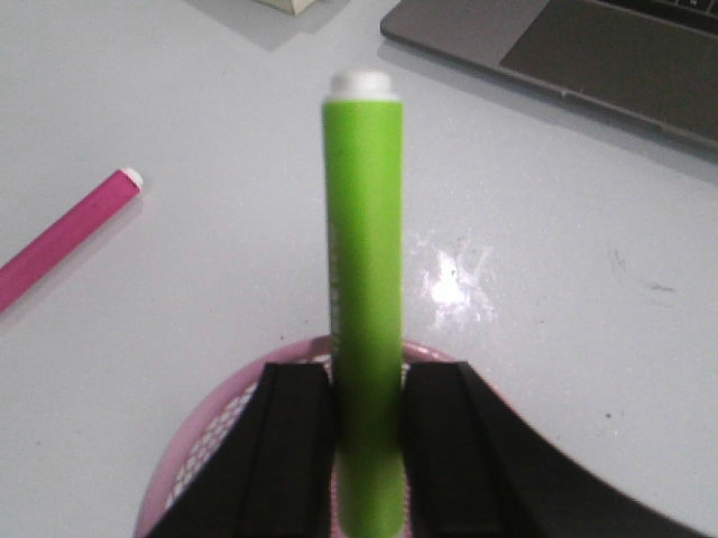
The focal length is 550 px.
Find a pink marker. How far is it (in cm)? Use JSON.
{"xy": [120, 187], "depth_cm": 28.2}
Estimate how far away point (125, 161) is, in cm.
31.3
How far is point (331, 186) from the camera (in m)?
0.097
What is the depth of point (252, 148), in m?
0.313
